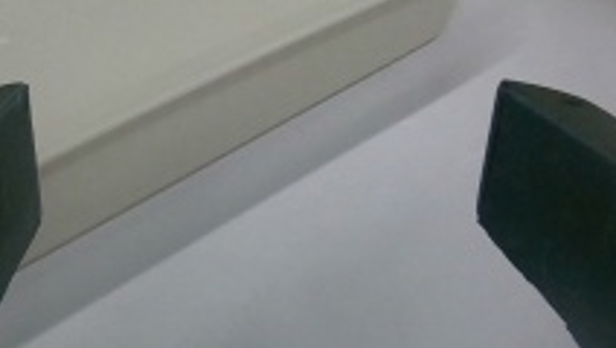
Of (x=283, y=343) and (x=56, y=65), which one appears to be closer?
(x=283, y=343)

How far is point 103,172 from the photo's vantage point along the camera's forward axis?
165mm

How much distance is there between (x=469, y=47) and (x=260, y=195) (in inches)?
4.23

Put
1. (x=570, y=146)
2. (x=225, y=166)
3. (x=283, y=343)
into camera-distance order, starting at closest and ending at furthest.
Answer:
(x=570, y=146) → (x=283, y=343) → (x=225, y=166)

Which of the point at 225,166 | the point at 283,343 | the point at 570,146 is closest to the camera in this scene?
the point at 570,146

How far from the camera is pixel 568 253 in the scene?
87mm

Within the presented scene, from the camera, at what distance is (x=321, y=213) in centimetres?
19.2

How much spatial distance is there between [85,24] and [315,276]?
0.455 ft

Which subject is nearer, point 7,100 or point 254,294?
point 7,100

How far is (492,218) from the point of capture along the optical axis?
0.330ft

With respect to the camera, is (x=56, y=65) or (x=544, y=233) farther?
(x=56, y=65)

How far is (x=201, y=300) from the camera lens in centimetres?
16.9

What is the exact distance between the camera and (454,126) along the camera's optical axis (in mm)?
220

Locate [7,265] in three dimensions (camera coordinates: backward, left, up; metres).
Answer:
(-0.087, 0.044, -0.013)

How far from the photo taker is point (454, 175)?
0.206 m

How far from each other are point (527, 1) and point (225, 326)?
18.9 centimetres

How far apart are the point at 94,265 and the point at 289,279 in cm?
5.5

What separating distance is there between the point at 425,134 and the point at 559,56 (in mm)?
70

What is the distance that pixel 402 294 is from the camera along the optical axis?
177mm

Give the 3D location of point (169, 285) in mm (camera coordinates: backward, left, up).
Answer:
(-171, 38, -31)

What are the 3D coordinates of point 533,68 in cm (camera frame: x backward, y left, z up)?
(-24.2, -8.1, 3.9)

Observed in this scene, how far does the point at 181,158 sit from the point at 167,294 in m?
0.041

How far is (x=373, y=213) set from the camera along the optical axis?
0.194 metres
